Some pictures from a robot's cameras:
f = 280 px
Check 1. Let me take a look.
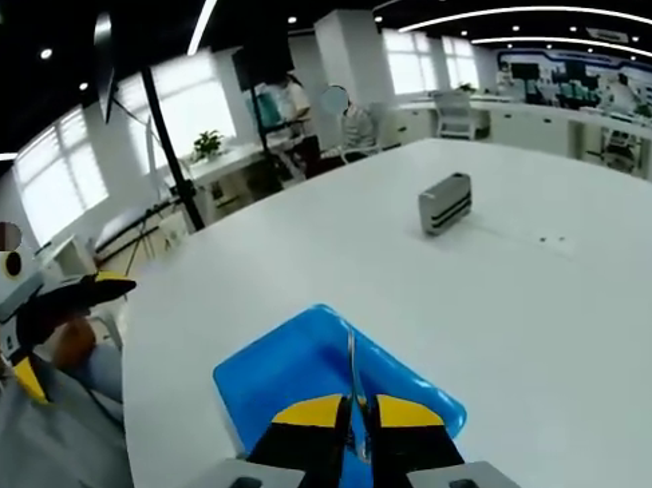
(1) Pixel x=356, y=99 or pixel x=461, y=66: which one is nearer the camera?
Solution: pixel x=356, y=99
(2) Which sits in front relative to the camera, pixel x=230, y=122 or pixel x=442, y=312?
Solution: pixel x=442, y=312
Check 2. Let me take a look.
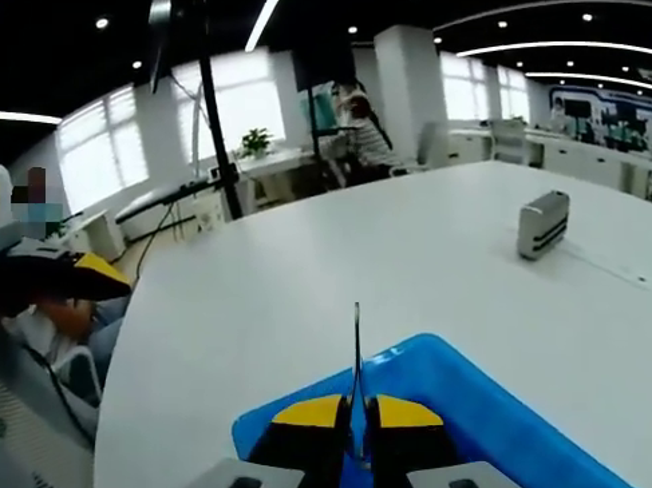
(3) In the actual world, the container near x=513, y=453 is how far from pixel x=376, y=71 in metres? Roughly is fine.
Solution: 5.1 metres
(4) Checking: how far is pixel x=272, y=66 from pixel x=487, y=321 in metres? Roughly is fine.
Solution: 4.6 metres
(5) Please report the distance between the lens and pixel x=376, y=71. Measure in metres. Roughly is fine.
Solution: 4.1 metres
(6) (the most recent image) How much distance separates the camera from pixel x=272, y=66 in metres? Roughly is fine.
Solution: 3.7 metres
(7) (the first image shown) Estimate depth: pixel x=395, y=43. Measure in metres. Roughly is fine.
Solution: 4.3 metres
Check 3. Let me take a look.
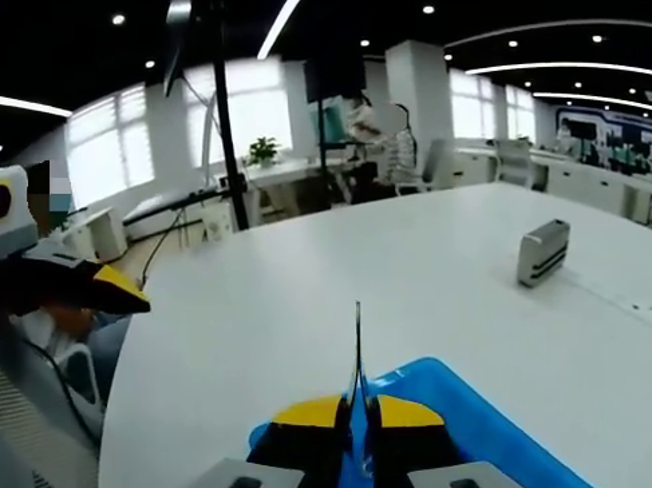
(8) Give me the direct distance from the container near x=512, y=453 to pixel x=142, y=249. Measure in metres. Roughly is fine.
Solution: 4.2 metres
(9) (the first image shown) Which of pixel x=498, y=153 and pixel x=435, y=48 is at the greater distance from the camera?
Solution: pixel x=435, y=48
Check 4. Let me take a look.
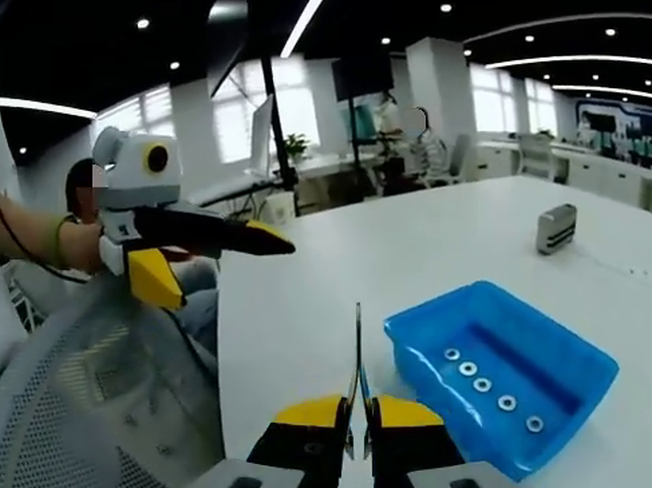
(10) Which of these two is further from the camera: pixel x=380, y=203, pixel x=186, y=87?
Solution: pixel x=186, y=87
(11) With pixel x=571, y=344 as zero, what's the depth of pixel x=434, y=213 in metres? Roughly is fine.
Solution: 0.5 metres
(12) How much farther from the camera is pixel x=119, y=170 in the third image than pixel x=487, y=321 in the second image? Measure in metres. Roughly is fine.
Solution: 3.1 metres
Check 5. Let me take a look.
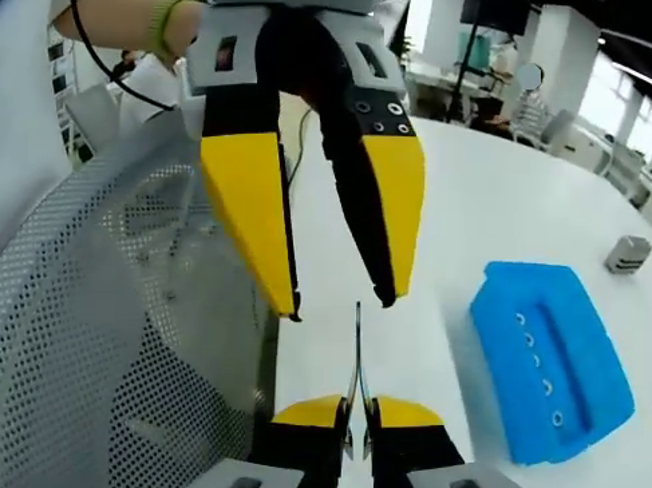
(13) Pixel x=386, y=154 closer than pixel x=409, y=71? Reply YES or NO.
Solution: YES
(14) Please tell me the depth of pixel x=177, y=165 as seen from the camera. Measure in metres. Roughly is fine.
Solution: 0.2 metres
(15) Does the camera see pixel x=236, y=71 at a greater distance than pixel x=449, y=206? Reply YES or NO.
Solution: NO
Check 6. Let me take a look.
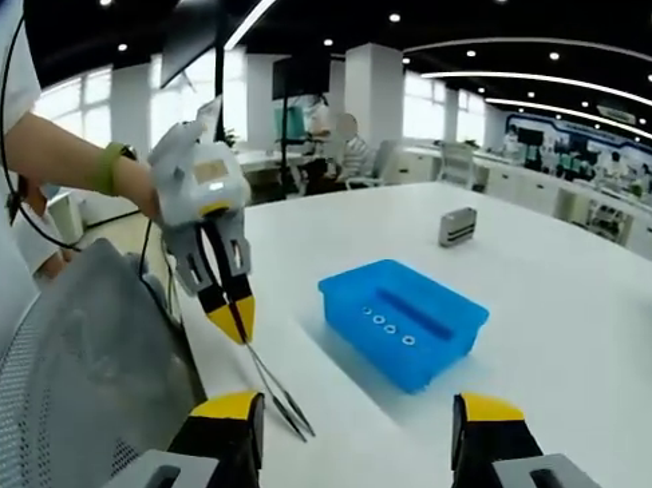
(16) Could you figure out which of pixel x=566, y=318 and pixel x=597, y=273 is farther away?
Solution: pixel x=597, y=273
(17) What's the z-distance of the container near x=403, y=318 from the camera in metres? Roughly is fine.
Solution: 0.3 metres
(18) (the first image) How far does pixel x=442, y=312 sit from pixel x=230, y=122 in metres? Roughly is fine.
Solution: 4.4 metres
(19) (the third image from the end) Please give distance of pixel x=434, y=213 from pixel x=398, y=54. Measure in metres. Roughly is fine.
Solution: 4.8 metres
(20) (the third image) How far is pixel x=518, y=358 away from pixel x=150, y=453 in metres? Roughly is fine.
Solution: 0.3 metres
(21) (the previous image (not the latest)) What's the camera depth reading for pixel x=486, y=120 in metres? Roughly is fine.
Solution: 1.8 metres
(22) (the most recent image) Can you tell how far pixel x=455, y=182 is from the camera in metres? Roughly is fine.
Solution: 2.8 metres
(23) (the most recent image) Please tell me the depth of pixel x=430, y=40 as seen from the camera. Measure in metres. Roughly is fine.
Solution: 3.3 metres
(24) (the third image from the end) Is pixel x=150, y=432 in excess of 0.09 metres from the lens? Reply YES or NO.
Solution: YES
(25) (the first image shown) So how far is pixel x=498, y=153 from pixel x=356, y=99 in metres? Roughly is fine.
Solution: 3.3 metres
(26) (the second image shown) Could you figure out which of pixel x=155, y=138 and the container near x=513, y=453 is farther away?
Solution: pixel x=155, y=138
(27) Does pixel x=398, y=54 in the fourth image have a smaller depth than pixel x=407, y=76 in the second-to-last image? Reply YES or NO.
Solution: NO
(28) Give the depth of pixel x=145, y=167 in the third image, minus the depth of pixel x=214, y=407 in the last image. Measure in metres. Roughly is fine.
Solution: 3.4 metres
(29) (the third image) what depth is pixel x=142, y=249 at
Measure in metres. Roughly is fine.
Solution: 3.4 metres
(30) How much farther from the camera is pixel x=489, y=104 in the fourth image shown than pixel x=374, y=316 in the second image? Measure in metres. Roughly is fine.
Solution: 4.1 metres
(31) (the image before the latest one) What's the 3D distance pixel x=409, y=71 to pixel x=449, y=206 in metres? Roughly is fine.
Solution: 1.8 metres
